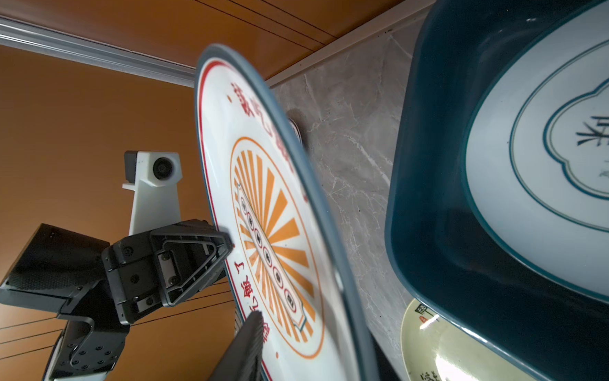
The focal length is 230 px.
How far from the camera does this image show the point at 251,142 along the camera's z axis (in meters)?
0.108

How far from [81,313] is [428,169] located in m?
0.373

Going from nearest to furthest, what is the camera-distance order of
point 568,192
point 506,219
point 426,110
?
point 568,192, point 506,219, point 426,110

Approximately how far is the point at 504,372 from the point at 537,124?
199mm

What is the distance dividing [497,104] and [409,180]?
8.7 centimetres

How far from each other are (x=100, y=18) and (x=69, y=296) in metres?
0.485

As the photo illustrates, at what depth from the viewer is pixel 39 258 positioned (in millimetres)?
205

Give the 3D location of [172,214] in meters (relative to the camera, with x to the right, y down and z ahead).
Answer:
(-0.136, 0.023, 0.238)

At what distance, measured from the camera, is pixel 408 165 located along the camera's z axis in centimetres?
21.8

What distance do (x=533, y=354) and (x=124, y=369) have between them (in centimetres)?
96.8

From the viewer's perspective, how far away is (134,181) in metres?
0.224

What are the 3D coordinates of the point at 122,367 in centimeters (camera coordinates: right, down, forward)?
(-54.7, 49.6, 69.2)

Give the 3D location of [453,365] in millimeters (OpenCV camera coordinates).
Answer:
(154, 169, 242)

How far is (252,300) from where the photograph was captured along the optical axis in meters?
0.168

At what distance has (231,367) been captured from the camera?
0.215 ft

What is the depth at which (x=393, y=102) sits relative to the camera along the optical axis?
11.96 inches

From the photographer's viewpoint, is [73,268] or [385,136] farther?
[385,136]

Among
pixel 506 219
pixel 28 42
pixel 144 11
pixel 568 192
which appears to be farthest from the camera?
pixel 28 42

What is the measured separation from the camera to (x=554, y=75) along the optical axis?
165 mm

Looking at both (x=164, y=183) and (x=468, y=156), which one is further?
(x=164, y=183)

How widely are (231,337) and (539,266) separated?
3.082 feet

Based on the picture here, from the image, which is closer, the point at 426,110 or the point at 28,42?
the point at 426,110

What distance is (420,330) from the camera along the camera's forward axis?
0.271 m
